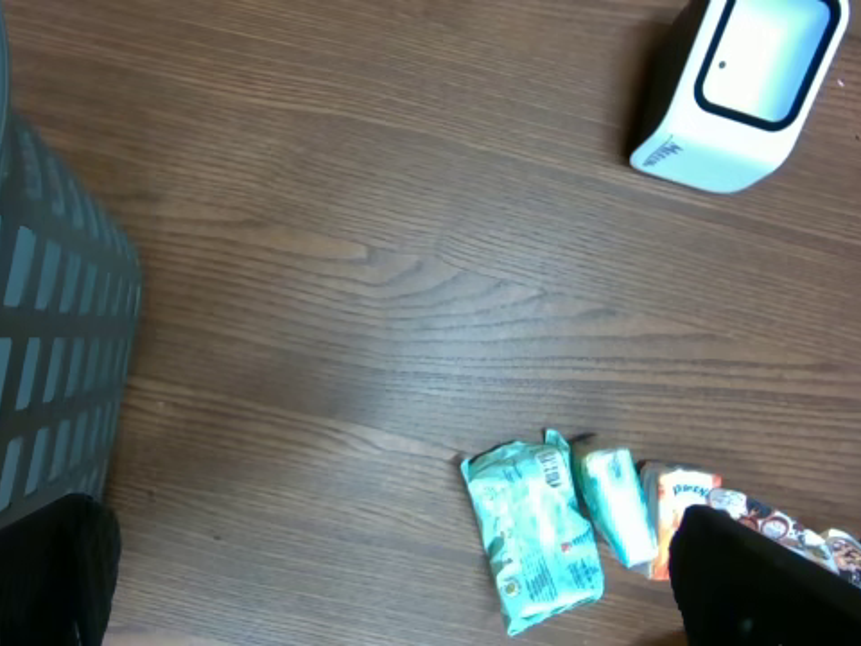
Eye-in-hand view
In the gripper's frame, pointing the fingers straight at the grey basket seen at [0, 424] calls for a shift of 4.9 in left and 1.6 in down.
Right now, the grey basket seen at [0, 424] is 6.1 in from the gripper tips.
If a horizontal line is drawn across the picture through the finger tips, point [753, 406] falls above it.
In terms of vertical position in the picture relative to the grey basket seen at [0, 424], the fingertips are further down.
